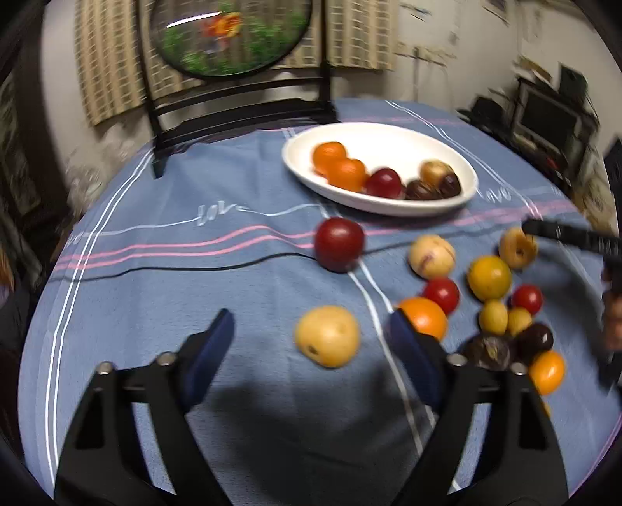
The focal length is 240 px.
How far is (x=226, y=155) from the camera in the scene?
0.346 meters

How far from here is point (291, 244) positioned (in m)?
0.209

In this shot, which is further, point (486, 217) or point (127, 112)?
point (127, 112)

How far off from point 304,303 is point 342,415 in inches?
3.33

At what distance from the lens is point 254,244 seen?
20.6cm

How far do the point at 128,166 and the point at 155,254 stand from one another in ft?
1.062

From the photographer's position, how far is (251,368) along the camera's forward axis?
0.443 feet

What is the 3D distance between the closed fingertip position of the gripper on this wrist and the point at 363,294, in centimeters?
5.9

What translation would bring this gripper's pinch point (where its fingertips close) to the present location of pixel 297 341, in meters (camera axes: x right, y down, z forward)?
(-0.008, 0.023, 0.007)

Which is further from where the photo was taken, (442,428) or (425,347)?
(425,347)

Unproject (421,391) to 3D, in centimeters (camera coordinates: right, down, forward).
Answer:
(4.1, 5.4, 7.0)

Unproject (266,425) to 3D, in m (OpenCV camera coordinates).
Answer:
(-0.026, 0.104, 0.109)

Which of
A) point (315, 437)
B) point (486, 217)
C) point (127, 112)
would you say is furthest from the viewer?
point (127, 112)

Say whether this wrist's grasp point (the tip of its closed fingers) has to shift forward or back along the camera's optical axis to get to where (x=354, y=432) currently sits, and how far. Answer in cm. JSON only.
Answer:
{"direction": "back", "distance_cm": 2.4}

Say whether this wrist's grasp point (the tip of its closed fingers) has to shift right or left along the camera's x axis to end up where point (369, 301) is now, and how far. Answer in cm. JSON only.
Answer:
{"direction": "right", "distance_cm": 4.3}

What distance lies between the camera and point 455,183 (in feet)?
0.720

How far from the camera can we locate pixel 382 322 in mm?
158

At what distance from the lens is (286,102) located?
0.407 m

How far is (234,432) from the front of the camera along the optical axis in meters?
0.104

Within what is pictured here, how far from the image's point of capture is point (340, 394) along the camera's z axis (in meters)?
0.124

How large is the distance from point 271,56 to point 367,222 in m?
0.364

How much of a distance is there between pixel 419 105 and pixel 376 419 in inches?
29.58

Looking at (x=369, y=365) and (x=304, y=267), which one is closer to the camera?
(x=369, y=365)

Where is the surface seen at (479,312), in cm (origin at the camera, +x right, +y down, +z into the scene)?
(13.9, 5.5, 15.6)

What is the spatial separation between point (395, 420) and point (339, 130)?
0.387 meters

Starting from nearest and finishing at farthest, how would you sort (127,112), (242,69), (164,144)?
(242,69)
(164,144)
(127,112)

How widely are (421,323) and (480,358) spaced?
0.173 feet
